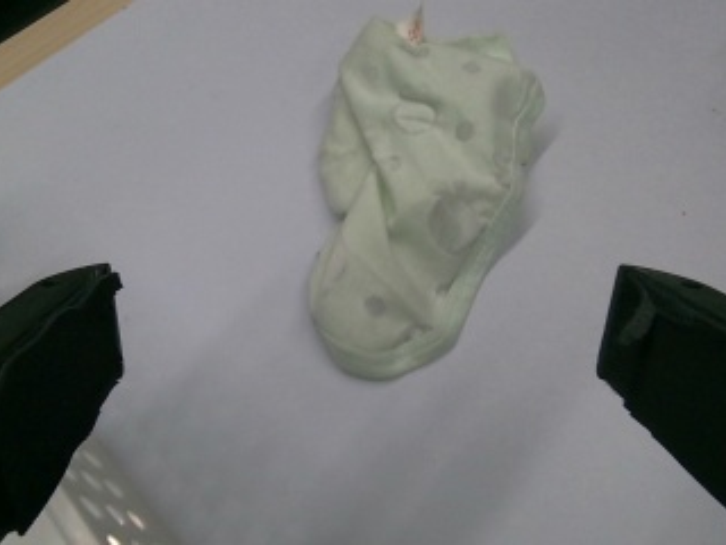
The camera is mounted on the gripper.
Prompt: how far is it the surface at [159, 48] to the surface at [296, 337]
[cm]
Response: About 24.6 cm, straight-line.

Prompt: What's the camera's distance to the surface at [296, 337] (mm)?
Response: Depth: 217 mm.

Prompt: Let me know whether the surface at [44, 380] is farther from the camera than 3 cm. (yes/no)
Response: Yes.

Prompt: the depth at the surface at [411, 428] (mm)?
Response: That's 195 mm.

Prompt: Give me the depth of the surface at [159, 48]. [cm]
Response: Close to 33.3 cm.

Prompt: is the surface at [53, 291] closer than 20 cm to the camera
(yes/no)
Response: Yes.

